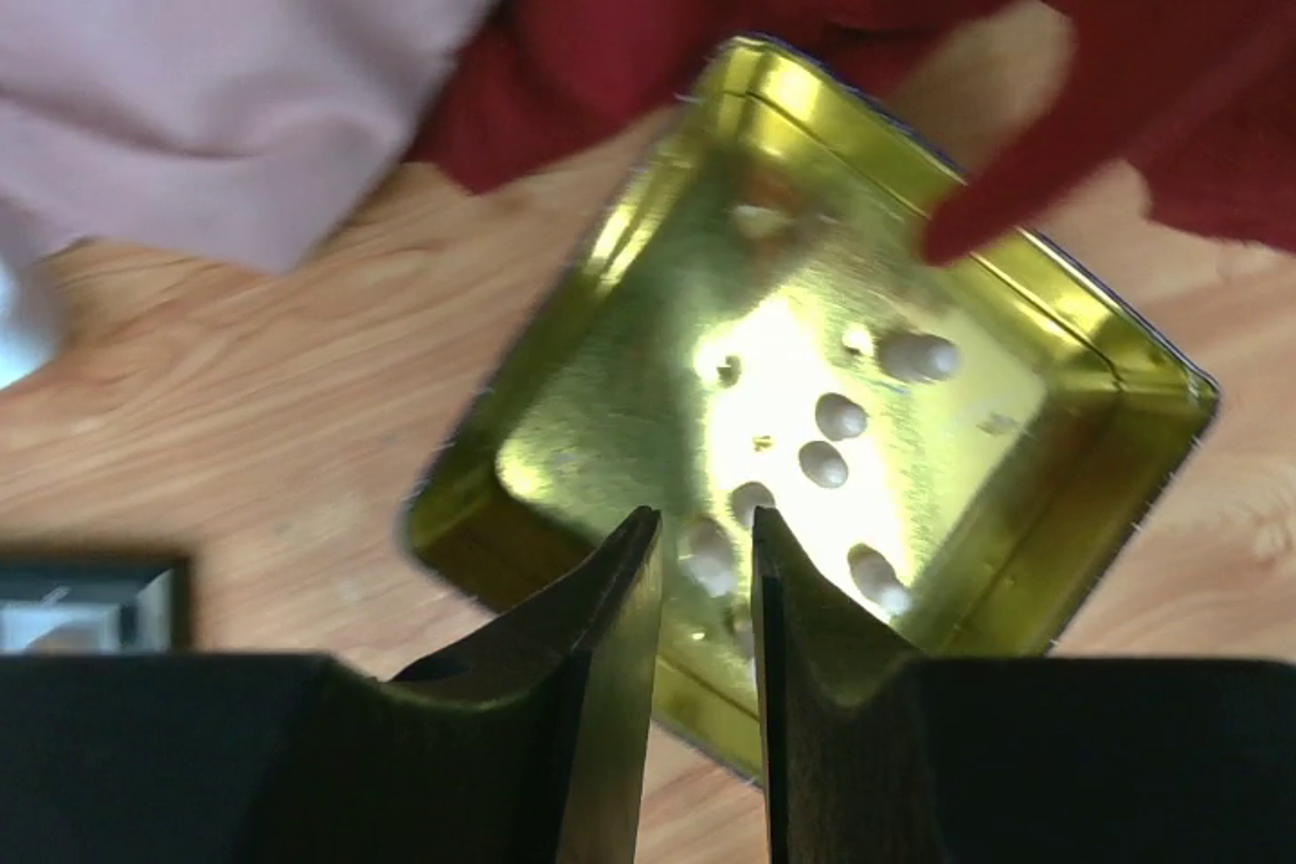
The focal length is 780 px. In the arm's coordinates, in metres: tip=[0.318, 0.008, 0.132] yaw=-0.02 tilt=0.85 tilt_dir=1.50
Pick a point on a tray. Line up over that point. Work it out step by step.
Tray: at (747, 332)
Where the gripper would land: (699, 478)
Error right in the picture ≈ 0.016 m
Error up in the picture ≈ 0.048 m
Picture right, in the arm's axes = (cos(yaw), sin(yaw)) = (cos(-0.02), sin(-0.02)) = (1.000, -0.020)
Picture up, in the arm's axes = (-sin(yaw), cos(yaw)) = (0.020, 1.000)
Move = error right · picture right + error up · picture up = 0.016 · (1.000, -0.020) + 0.048 · (0.020, 1.000) = (0.017, 0.048) m
Target = tip + move = (0.318, 0.008) + (0.017, 0.048) = (0.335, 0.056) m
Distance to move = √(0.017² + 0.048²) = 0.051 m
Lined up already (within 0.02 m)? 0.051 ≥ 0.02, so no
